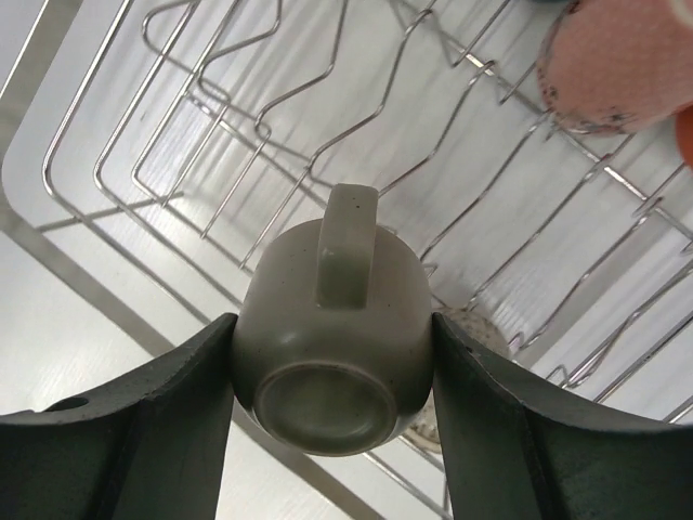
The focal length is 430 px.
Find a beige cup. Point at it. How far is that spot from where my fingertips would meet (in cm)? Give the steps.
Where the fingertips would meet: pixel (335, 321), depth ~ 14.9 cm
Beige cup: pixel (332, 351), depth ~ 10.7 cm
Ahead = object depth - fingertip depth = 10.7 - 14.9 = -4.2 cm
Right of the fingertips ~ 0.0 cm
Down from the fingertips ~ 0.2 cm
Total distance = sqrt(ahead**2 + right**2 + down**2) = sqrt((-4.2)**2 + 0.0**2 + 0.2**2) = 4.2 cm
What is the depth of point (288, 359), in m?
0.107
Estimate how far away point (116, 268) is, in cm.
29.9
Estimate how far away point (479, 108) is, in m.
0.240
